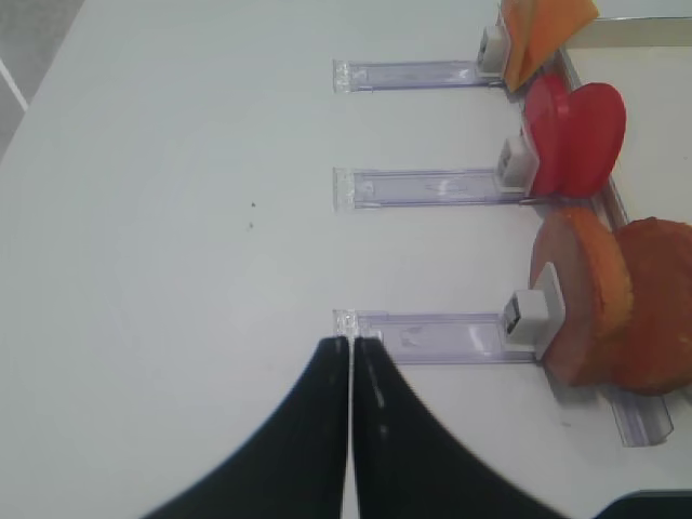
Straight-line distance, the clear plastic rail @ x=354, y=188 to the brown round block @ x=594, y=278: 20.6 centimetres.
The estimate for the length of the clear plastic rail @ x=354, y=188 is 14.2 centimetres.
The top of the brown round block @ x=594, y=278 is 9.8 centimetres above the table.
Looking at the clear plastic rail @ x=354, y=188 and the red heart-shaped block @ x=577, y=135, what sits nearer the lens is the red heart-shaped block.
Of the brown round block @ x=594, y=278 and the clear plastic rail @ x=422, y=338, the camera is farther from the clear plastic rail.
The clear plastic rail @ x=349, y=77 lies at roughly 49.8 centimetres from the camera.
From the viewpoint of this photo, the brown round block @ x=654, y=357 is 27.2 centimetres away.
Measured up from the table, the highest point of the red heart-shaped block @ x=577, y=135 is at 8.4 centimetres.
